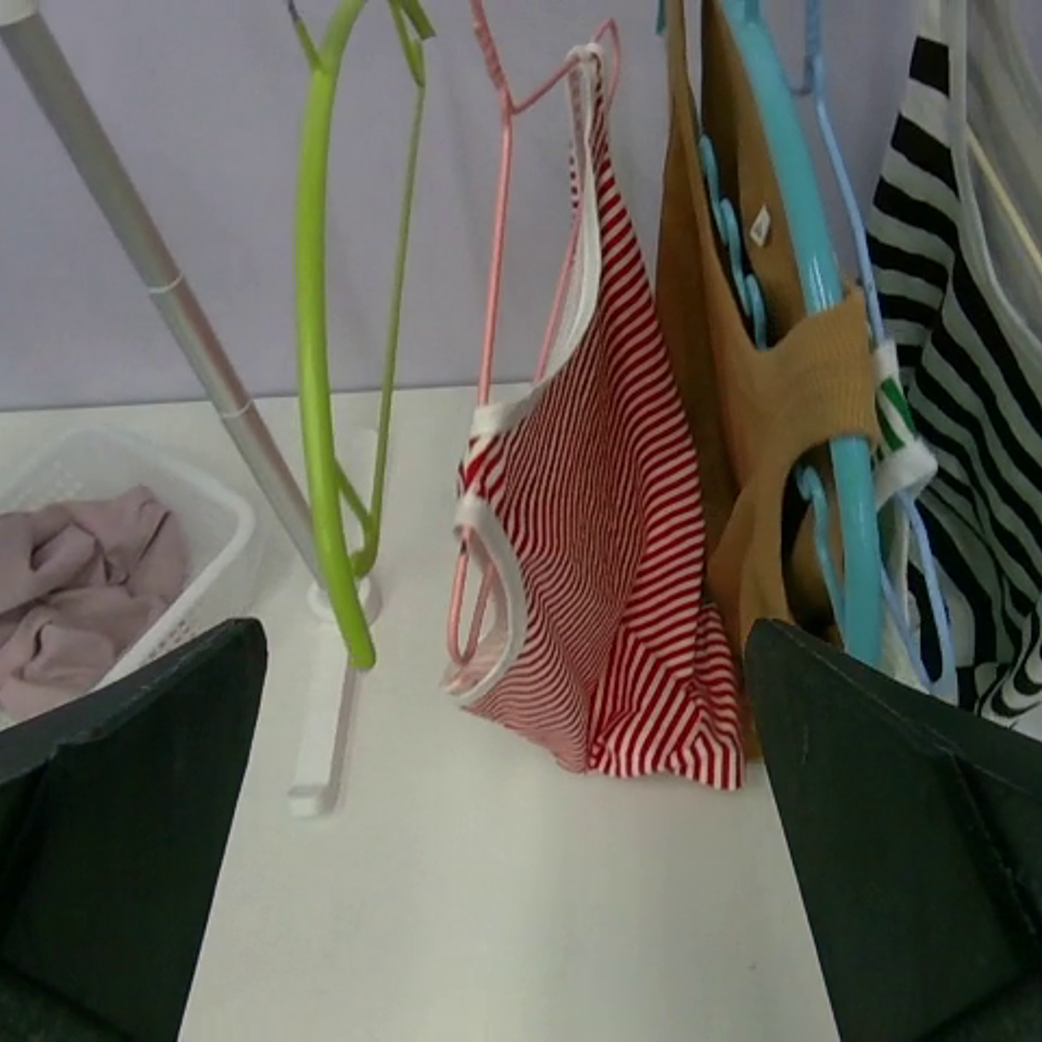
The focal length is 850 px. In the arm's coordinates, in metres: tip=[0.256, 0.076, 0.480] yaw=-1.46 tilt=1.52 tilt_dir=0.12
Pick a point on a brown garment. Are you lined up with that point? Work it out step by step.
Brown garment: at (786, 400)
Going straight down, the gripper lands at: (656, 1014)
Gap right in the image: about 0.081 m
Gap up in the image: about 0.141 m
Image right, in the arm's axes = (cos(yaw), sin(yaw)) = (cos(-1.46), sin(-1.46)) = (0.111, -0.994)
Image up, in the arm's axes = (-sin(yaw), cos(yaw)) = (0.994, 0.111)
Move = gap right * image right + gap up * image up = 0.081 * (0.111, -0.994) + 0.141 * (0.994, 0.111) = (0.149, -0.065) m
Goal = tip + move = (0.256, 0.076) + (0.149, -0.065) = (0.405, 0.011) m
Length of the move = sqrt(0.149^2 + (-0.065)^2) = 0.163 m
Lined up (within 0.02 m)? 0.163 >= 0.02, so no
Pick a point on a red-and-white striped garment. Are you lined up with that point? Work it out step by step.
Red-and-white striped garment: at (574, 661)
Going straight down, the gripper lands at: (656, 1014)
Gap right in the image: about -0.022 m
Gap up in the image: about 0.162 m
Image right, in the arm's axes = (cos(yaw), sin(yaw)) = (cos(-1.46), sin(-1.46)) = (0.111, -0.994)
Image up, in the arm's axes = (-sin(yaw), cos(yaw)) = (0.994, 0.111)
Move = gap right * image right + gap up * image up = -0.022 * (0.111, -0.994) + 0.162 * (0.994, 0.111) = (0.159, 0.040) m
Goal = tip + move = (0.256, 0.076) + (0.159, 0.040) = (0.415, 0.116) m
Length of the move = sqrt(0.159^2 + 0.040^2) = 0.164 m
Lined up (within 0.02 m)? 0.164 >= 0.02, so no
